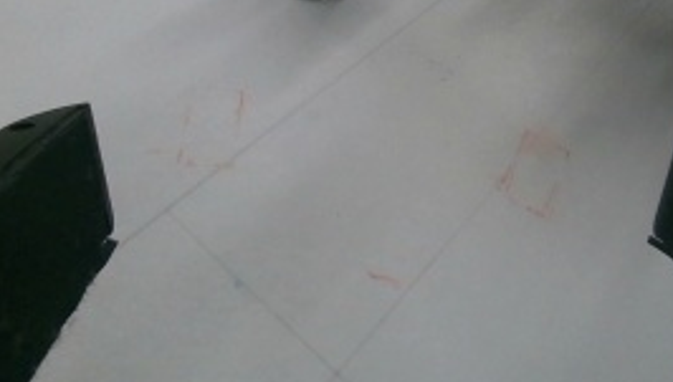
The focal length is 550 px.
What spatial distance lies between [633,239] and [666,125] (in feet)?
0.27

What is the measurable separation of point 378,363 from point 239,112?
0.408 feet

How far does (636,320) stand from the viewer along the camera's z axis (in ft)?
0.75

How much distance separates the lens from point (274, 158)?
241 millimetres

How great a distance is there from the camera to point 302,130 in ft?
0.82

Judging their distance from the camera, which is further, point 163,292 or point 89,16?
point 89,16

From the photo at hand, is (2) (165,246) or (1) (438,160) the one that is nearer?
(2) (165,246)

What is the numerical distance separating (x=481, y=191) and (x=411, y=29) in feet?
0.34

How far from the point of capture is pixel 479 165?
256 mm

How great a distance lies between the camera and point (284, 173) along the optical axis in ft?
0.78

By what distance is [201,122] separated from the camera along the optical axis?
24.4cm

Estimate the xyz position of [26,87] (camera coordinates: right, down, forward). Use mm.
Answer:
(-134, -45, 240)

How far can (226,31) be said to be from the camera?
27.3cm

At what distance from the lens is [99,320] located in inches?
7.72

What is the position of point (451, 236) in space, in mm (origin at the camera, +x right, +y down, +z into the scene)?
(49, 19, 235)

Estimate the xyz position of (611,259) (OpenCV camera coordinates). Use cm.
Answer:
(12.2, 3.0, 24.1)

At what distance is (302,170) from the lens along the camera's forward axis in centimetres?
24.0

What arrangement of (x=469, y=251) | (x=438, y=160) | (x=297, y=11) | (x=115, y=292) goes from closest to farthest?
1. (x=115, y=292)
2. (x=469, y=251)
3. (x=438, y=160)
4. (x=297, y=11)

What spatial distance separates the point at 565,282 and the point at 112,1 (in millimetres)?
251

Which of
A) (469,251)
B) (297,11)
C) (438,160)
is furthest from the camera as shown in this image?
(297,11)

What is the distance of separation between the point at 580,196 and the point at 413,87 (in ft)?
0.31

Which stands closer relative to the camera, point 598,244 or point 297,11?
point 598,244

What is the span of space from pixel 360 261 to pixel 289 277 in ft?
0.10
